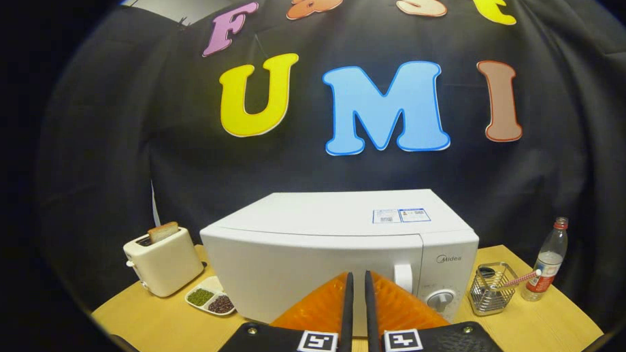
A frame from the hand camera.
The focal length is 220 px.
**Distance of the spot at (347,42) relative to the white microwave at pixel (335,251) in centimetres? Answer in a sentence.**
The distance of the white microwave at pixel (335,251) from the spot at (347,42) is about 68.1 cm.

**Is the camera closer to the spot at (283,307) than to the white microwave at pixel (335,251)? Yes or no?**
No.

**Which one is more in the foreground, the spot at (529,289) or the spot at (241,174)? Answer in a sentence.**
Of the spot at (529,289) and the spot at (241,174), the one in front from the camera's view is the spot at (529,289).

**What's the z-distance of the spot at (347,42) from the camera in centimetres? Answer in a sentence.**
The photo places the spot at (347,42) at a depth of 58.4 cm.

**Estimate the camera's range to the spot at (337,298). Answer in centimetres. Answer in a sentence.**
The estimated depth of the spot at (337,298) from the camera is 10.5 cm.

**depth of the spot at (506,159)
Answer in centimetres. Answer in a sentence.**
Seen from the camera, the spot at (506,159) lies at a depth of 45.8 cm.

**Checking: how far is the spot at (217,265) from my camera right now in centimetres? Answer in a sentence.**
By my estimate, the spot at (217,265) is 31.4 cm from the camera.

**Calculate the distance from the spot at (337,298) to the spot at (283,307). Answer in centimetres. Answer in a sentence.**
The estimated distance from the spot at (283,307) to the spot at (337,298) is 25.2 cm.

